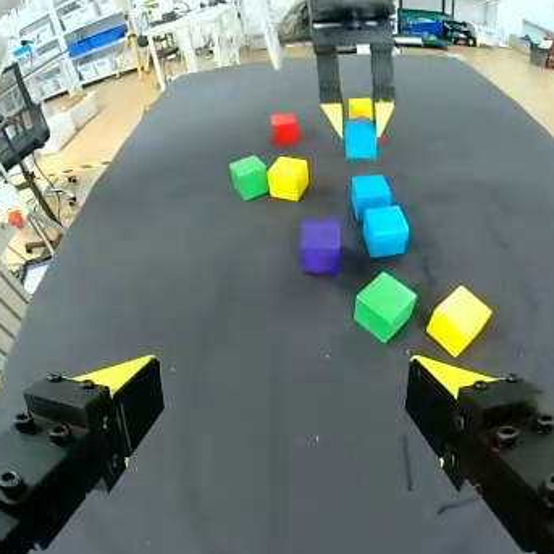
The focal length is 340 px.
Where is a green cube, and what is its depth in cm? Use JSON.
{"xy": [385, 306], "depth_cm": 21.1}
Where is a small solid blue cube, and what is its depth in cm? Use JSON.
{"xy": [385, 230], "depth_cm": 25.9}
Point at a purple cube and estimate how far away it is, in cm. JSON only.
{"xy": [320, 236], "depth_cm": 25.8}
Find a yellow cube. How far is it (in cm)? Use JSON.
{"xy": [459, 318], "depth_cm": 19.6}
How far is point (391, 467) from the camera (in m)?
0.16
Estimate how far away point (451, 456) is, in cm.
6.7
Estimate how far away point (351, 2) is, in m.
0.20
